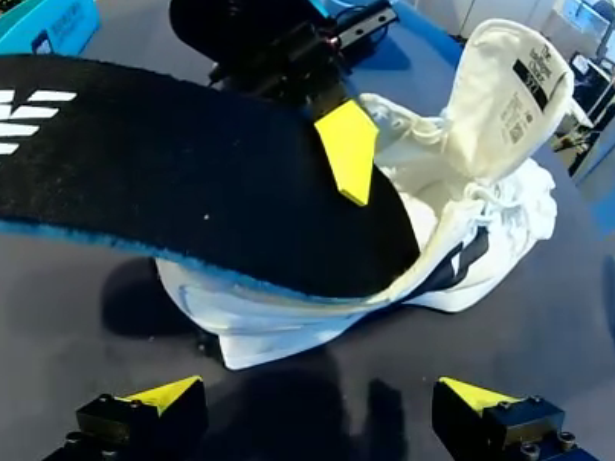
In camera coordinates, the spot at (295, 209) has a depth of 10.3 centimeters.
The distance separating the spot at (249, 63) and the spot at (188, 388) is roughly 17.1 centimeters.
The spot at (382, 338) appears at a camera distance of 19.6 centimeters.
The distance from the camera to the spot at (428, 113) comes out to 32.3 centimeters.
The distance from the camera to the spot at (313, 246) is 10.2 centimeters.
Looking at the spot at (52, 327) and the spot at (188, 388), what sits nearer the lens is the spot at (188, 388).
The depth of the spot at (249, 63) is 17.3 centimeters.
